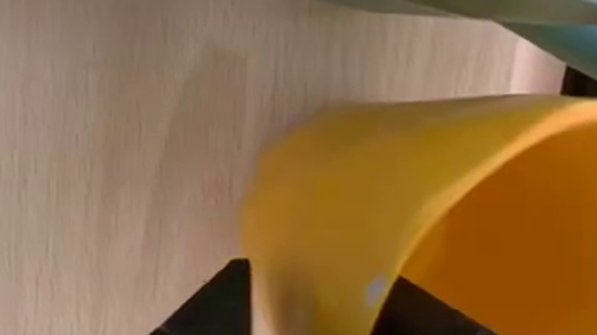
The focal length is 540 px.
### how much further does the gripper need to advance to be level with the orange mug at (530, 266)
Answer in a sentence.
In the gripper's forward direction, the gap from the tips to the orange mug at (530, 266) measures 3cm.

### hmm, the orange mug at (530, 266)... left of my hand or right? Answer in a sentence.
Compared with the jaws, the orange mug at (530, 266) is off to the right.

